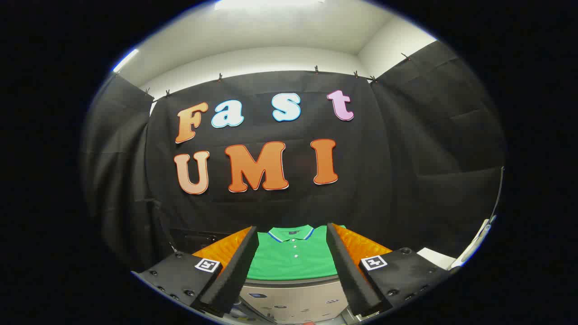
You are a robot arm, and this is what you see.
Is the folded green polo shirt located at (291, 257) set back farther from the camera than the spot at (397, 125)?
no
